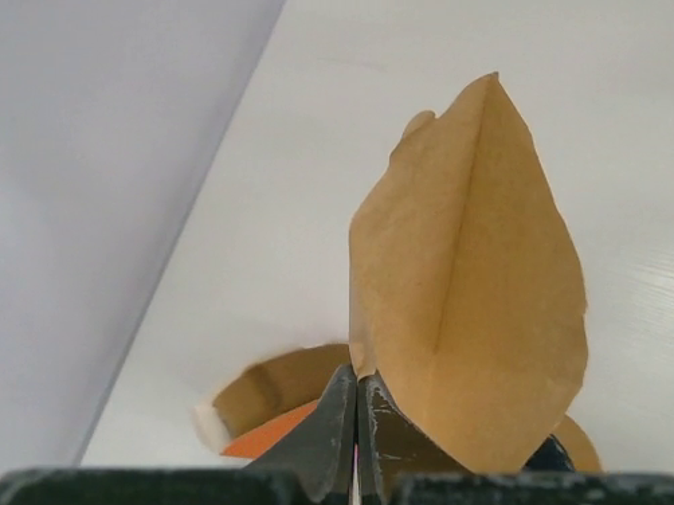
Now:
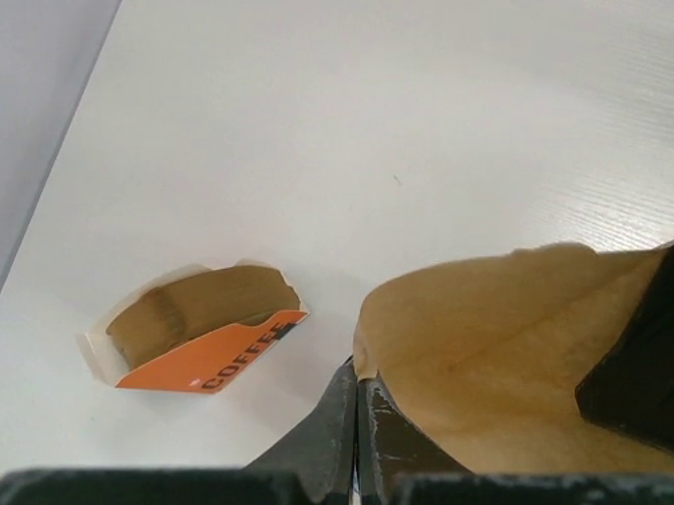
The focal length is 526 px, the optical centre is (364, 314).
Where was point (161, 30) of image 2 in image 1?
[266, 142]
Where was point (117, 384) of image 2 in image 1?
[221, 452]
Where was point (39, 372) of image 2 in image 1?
[152, 441]
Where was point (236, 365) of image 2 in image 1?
hidden
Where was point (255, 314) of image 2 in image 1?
hidden
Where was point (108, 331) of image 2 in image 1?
[214, 403]
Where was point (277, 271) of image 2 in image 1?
hidden
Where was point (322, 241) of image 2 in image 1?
hidden
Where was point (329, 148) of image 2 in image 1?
hidden
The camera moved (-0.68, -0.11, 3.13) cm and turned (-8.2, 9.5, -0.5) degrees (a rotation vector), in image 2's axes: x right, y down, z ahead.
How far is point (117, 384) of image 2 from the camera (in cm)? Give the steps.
In image 1: (221, 452)
Lens distortion: small
Without the rotation = (221, 452) rotated by (8.2, -9.5, 0.5) degrees = (126, 378)
Shift in x = 126 - 117 = 9 px, too small to triangulate
Estimated depth ≈ 39.4 cm
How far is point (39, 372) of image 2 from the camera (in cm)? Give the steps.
In image 1: (152, 441)
Lens distortion: small
Without the rotation = (152, 441) rotated by (8.2, -9.5, 0.5) degrees = (48, 368)
Shift in x = 48 - 39 = 9 px, too small to triangulate
Estimated depth ≈ 57.8 cm
